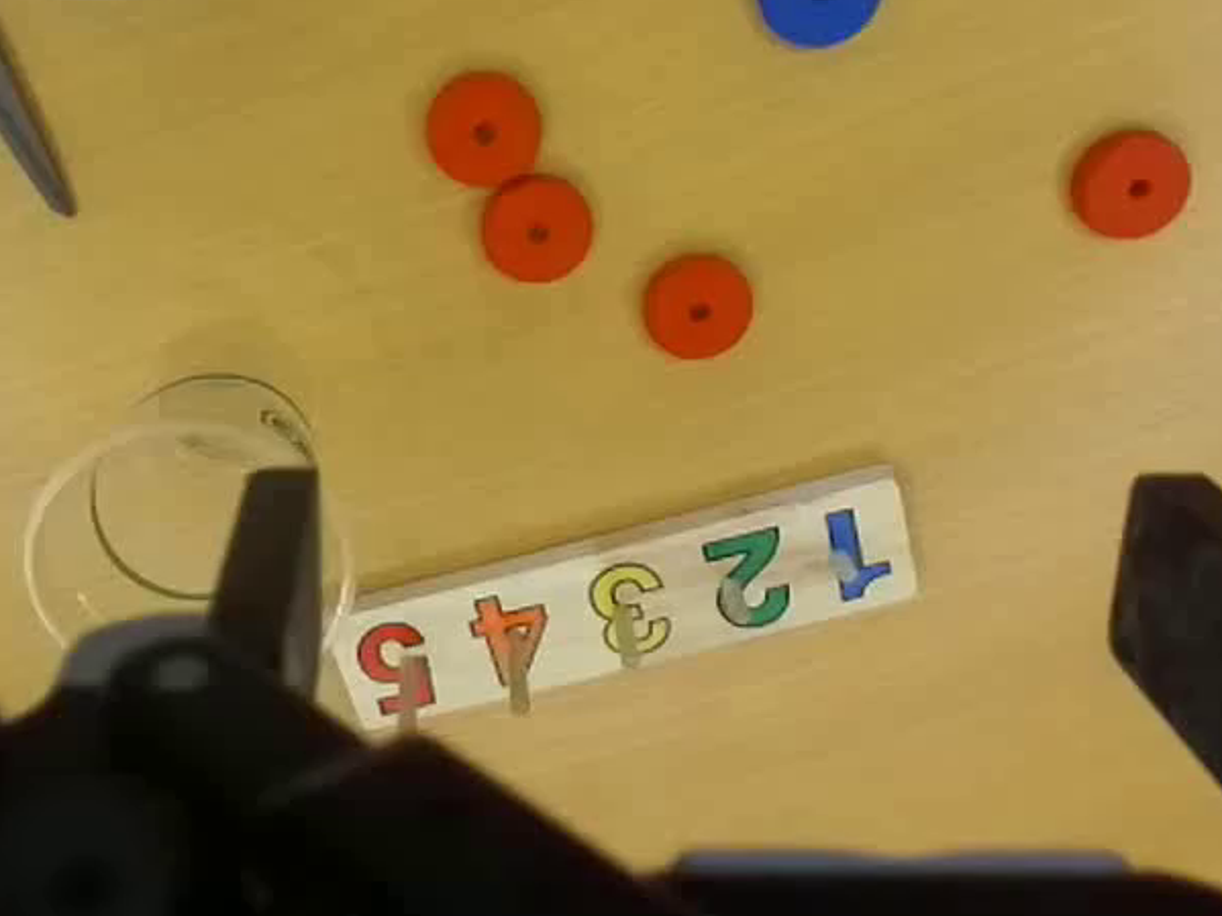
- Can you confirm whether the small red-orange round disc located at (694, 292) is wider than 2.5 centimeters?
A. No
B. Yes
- B
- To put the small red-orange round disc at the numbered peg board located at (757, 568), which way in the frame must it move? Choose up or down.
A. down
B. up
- A
